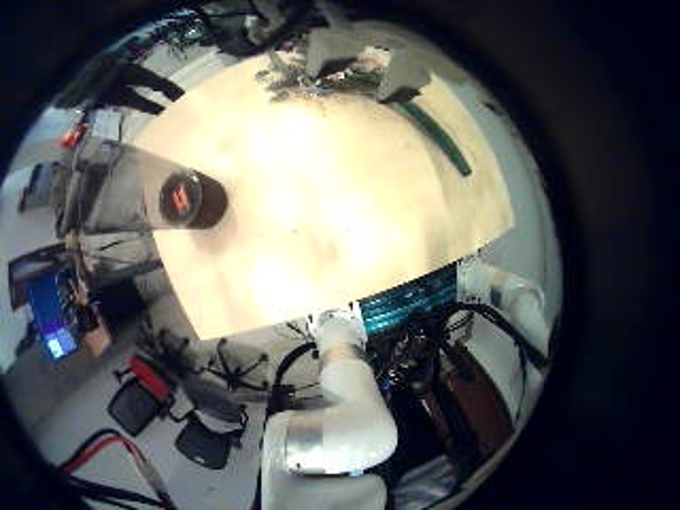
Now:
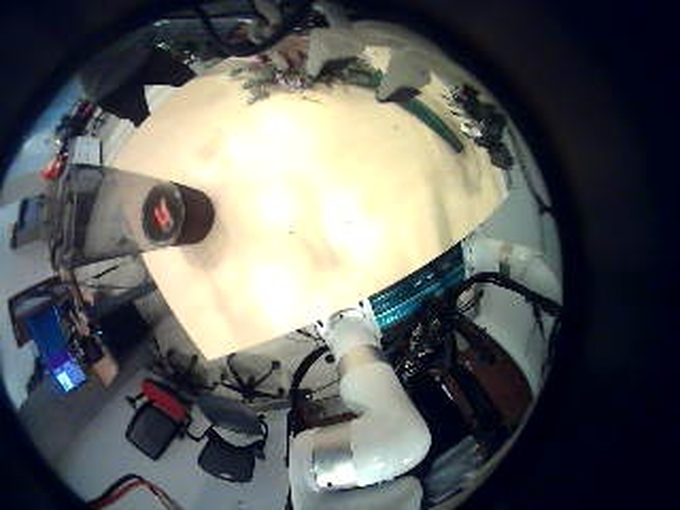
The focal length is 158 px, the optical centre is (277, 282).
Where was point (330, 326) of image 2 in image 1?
[319, 323]
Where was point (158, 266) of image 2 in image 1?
[167, 246]
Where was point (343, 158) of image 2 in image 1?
[353, 168]
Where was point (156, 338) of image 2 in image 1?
[150, 317]
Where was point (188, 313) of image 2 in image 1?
[188, 293]
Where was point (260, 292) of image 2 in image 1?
[259, 282]
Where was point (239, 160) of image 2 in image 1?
[256, 157]
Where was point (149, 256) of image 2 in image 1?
[160, 235]
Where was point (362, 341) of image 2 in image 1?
[346, 339]
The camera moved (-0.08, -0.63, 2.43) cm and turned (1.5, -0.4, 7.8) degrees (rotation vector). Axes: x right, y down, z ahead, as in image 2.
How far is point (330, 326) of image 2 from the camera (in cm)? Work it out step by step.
Match in image 1: (319, 323)
Lens distortion: small
With the camera's turn undone = (319, 323) rotated by (-1.5, 0.4, -7.8) degrees = (326, 321)
Disparity in y = 321 - 326 = -5 px, too small to triangulate
Estimated depth ≈ 35.8 cm
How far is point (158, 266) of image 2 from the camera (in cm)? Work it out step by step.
Match in image 1: (167, 246)
Lens distortion: too large to triangulate
Estimated depth ≈ 35.4 cm
